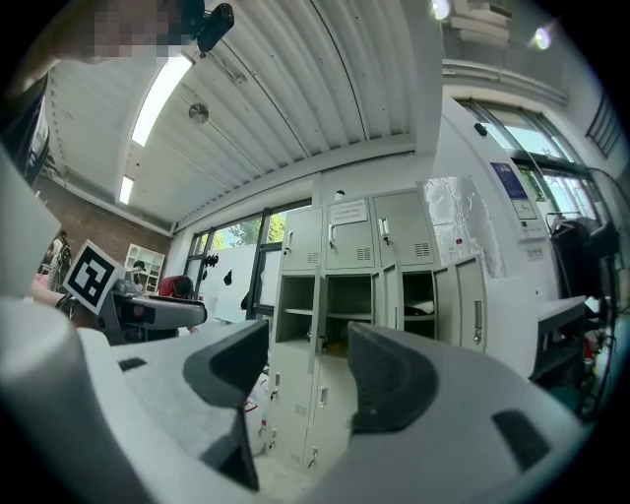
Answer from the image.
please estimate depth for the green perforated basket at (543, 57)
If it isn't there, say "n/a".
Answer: n/a
Tell me the distance from the viewpoint to the spot at (205, 339).
Answer: Somewhere near 0.06m.
The spot at (384, 282) — depth?
Answer: That's 0.55m.
Can the camera see the lockers right now? Return a boolean.
Answer: true
